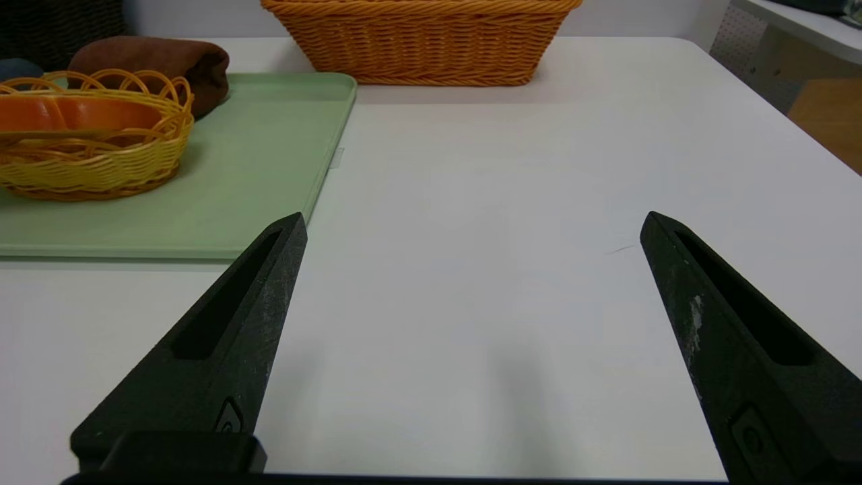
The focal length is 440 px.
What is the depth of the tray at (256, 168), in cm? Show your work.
Physical size: about 24.6 cm
Edges: (45, 261), (351, 108)
Size in pixels = sqrt((351 - 45)^2 + (261 - 108)^2) = 342 px
Depth = focal length * physical size / size in pixels = 440 * 24.6 / 342 = 31.6 cm
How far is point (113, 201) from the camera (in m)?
0.304
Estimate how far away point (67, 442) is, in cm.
18.0
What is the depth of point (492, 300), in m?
0.236
